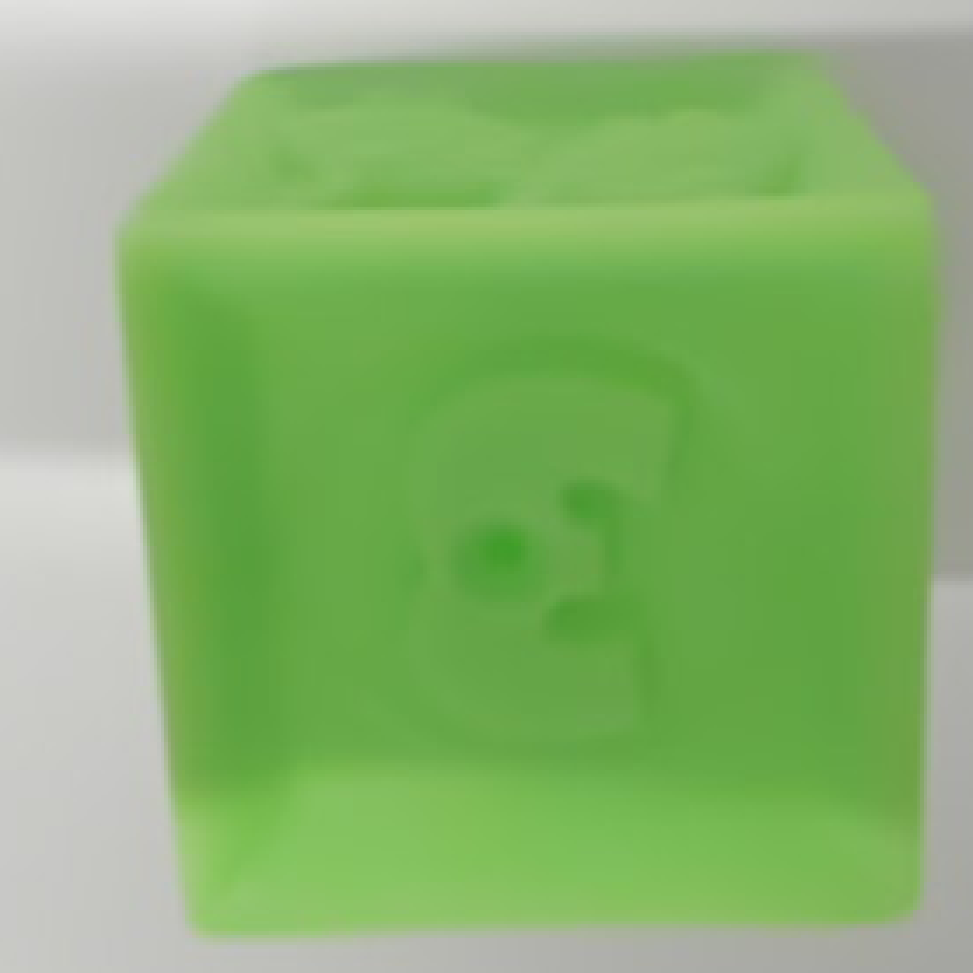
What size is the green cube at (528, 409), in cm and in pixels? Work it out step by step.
Real span ≈ 7.1 cm
Endpoints: (523, 63), (536, 921)
Apparent span = √((536 − 523)² + (921 − 63)²) = 858 px
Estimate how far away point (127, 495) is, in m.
0.173
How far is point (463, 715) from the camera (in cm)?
12.3
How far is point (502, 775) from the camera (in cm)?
12.5
